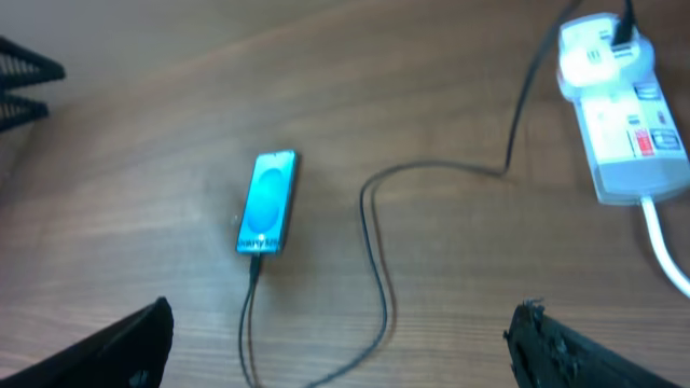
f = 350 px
Estimate the left/right move needed to align the gripper with the phone.
A) right by 10cm
B) left by 10cm
B
How far must you still advance to be level with the phone?
A) 19cm
B) 34cm
B
